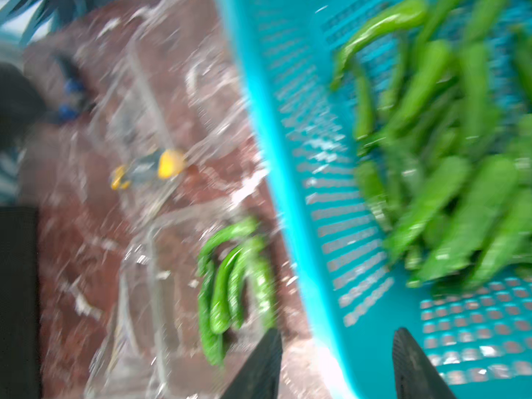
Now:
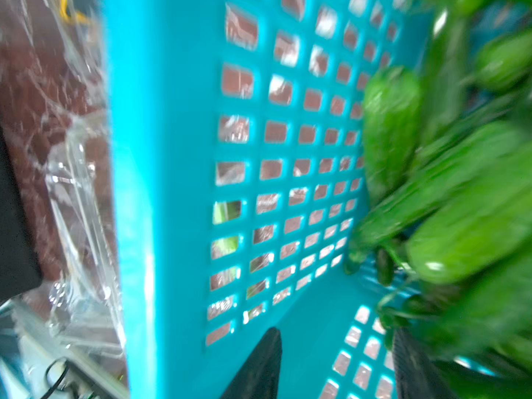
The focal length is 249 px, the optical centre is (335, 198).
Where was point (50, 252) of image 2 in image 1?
[57, 366]
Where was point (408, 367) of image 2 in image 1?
on the gripper
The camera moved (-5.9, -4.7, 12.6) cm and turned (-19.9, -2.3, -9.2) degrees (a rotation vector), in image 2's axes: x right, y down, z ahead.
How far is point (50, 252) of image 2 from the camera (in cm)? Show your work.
In image 1: (57, 366)
Lens distortion: small, but non-square pixels can throw off triangulation
Depth by eye: about 35.8 cm
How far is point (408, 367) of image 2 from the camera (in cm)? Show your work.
In image 1: it moves with the camera, so can't triangulate
Depth by eye: about 7.6 cm
